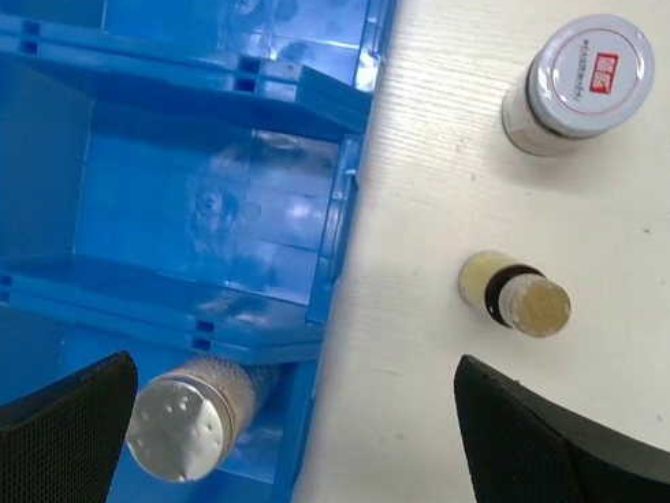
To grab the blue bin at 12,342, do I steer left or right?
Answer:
I'd say left.
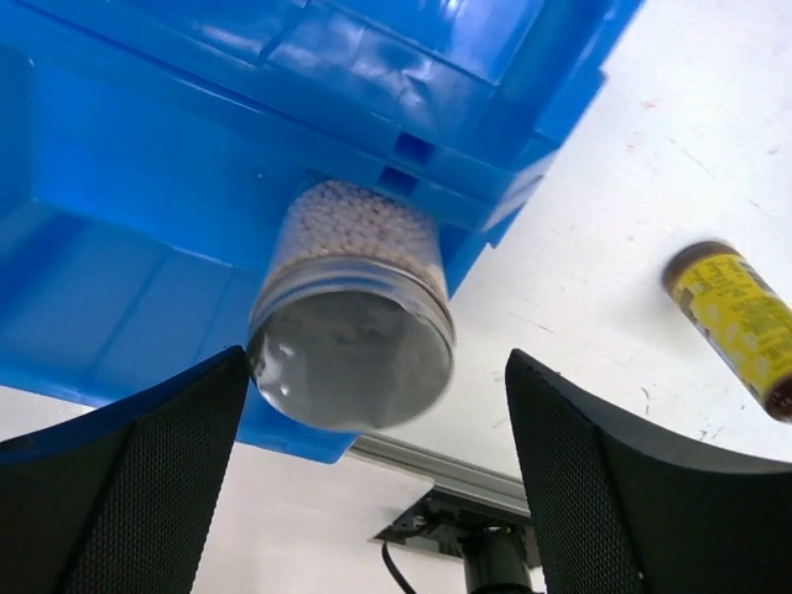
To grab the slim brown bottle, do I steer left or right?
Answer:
I'd say right.
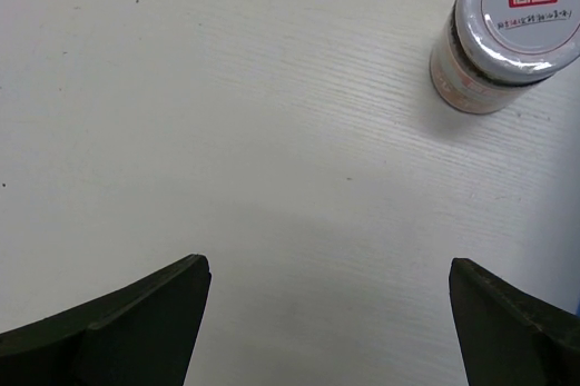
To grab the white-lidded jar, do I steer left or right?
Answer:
I'd say right.
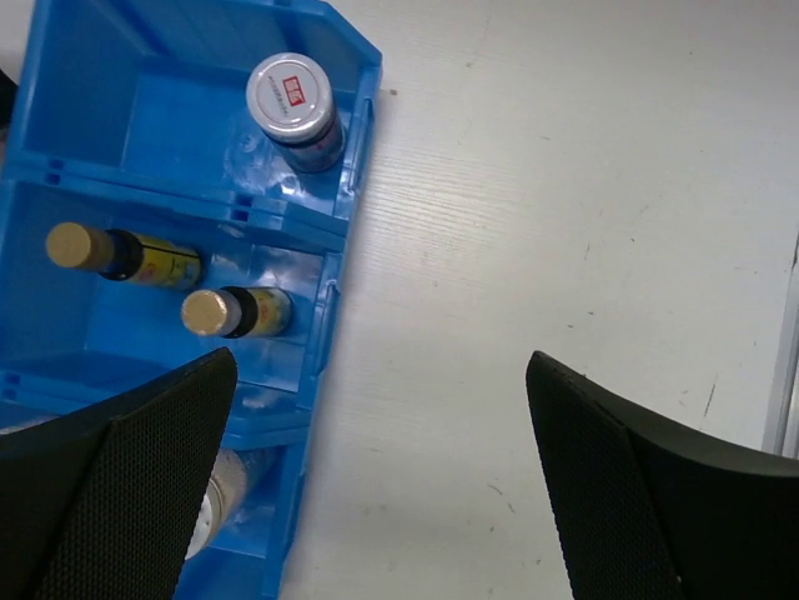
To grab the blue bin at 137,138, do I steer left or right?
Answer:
I'd say left.
